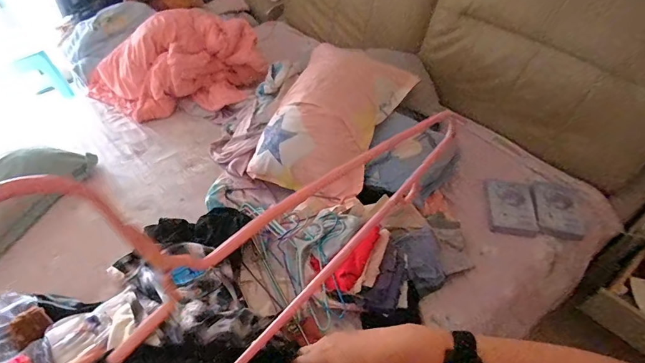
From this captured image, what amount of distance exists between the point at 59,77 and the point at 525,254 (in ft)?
8.41

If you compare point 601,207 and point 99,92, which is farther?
point 99,92

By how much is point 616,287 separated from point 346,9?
5.347 ft

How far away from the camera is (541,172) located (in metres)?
1.54

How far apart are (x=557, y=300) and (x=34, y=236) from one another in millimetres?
1641

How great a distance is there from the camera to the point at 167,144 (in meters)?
1.37

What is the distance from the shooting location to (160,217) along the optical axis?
113.1 centimetres

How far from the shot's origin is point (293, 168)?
1179mm

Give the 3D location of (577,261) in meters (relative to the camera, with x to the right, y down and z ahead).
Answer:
(0.842, 0.269, 1.328)

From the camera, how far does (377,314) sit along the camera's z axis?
3.277ft

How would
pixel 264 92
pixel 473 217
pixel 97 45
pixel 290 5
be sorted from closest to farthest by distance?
pixel 473 217 < pixel 264 92 < pixel 97 45 < pixel 290 5

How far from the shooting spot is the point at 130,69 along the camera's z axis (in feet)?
5.26

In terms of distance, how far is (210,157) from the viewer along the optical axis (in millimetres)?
1363

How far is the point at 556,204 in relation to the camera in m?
1.33

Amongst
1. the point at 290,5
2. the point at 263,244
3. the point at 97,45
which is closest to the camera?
the point at 263,244

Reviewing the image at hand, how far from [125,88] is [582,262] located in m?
1.88

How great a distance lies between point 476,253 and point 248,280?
0.69m

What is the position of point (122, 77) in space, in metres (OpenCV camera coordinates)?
(-0.873, -0.450, 1.619)

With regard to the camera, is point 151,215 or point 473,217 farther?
point 473,217

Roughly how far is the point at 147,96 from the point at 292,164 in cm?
81.9

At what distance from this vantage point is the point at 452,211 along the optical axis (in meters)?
1.28

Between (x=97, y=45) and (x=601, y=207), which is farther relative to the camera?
(x=97, y=45)

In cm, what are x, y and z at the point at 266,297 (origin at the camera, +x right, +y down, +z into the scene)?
(-15.4, 31.6, 101.1)
